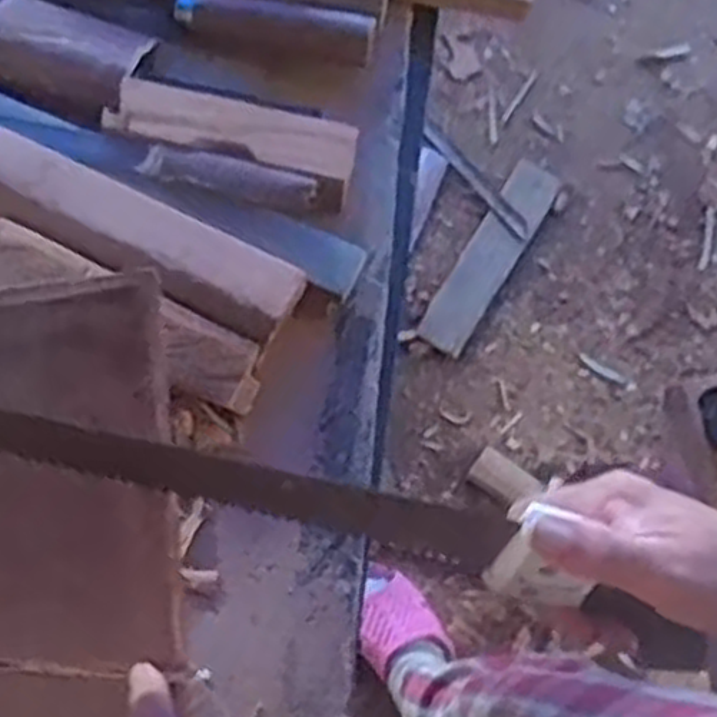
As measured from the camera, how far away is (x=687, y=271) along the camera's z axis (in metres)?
1.505

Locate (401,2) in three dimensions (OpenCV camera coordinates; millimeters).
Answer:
(30, -256, 765)

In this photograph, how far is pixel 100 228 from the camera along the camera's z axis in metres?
0.629

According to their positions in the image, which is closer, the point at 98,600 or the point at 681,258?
the point at 98,600

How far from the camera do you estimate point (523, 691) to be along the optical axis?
2.642ft

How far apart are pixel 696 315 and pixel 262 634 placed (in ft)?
3.433

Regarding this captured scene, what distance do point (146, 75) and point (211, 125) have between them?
0.072 metres

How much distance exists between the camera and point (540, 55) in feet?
5.251

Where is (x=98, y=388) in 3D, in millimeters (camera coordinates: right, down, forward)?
(-113, 13, 441)

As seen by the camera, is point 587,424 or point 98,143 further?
point 587,424

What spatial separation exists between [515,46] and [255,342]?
1.113m

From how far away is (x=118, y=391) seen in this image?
1.449 feet

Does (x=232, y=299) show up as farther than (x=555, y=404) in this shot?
No

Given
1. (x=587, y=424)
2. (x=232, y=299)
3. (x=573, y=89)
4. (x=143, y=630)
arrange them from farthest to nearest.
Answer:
(x=573, y=89)
(x=587, y=424)
(x=232, y=299)
(x=143, y=630)

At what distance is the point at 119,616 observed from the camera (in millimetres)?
445

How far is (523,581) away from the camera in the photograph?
0.435m

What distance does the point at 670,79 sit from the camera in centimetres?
162.2

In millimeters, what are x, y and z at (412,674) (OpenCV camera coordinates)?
(61, 355, 1141)

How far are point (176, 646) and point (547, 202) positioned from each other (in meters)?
1.195

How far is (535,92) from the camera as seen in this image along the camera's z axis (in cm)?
158.6

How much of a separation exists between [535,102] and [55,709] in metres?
1.312

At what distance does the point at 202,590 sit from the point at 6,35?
1.257 ft

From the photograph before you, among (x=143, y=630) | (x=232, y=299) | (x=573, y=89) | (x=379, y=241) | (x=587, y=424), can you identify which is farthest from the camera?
(x=573, y=89)
